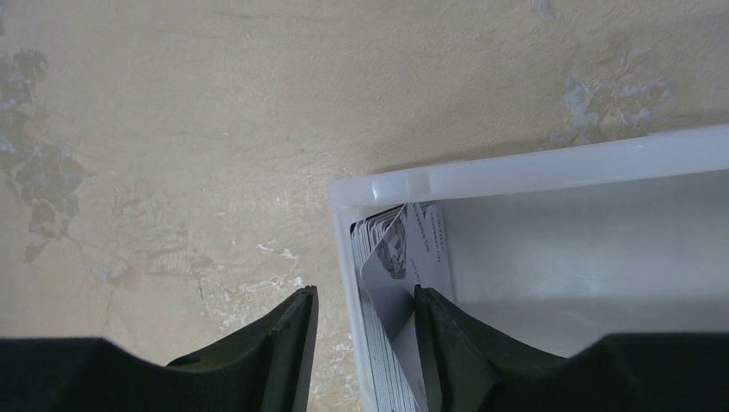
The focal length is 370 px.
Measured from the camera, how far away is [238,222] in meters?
0.238

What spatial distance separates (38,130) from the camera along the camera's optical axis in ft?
0.937

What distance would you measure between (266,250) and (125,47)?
0.165 metres

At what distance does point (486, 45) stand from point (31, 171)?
0.352m

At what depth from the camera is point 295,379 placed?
0.347 ft

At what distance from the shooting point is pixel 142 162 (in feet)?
0.840

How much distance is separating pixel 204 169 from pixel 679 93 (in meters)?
0.252

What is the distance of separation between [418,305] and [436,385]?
0.041 m

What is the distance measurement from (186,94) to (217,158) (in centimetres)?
4.5

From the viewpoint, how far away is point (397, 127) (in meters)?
0.194

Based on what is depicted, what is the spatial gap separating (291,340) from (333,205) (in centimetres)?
11.7

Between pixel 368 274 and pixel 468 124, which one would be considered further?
pixel 468 124

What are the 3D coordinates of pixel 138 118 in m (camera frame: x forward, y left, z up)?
(0.251, 0.158, 0.063)

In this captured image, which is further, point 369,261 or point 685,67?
point 685,67

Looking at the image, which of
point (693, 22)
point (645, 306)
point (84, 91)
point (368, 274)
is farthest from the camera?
point (84, 91)

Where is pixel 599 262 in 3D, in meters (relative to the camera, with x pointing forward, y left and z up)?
(0.173, -0.107, -0.024)

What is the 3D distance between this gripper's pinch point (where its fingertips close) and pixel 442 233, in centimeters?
5.8

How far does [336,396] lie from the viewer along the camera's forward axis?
235mm

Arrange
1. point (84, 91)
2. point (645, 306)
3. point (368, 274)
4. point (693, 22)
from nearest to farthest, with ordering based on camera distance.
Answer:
point (368, 274)
point (693, 22)
point (645, 306)
point (84, 91)

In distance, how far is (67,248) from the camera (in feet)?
0.975

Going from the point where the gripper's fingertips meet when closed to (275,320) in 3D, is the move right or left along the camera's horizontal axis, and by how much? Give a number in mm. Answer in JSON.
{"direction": "left", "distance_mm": 24}

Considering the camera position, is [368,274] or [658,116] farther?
[658,116]

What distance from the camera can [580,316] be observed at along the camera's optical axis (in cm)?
17.9

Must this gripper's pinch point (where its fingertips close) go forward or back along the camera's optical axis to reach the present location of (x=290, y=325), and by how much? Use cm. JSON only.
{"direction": "back", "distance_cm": 4.7}

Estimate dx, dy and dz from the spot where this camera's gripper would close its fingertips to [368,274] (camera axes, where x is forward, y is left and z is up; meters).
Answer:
(-0.022, -0.001, 0.005)

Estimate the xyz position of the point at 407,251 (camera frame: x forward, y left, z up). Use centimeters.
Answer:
(15.3, -1.5, -1.7)

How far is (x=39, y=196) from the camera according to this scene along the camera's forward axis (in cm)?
29.8
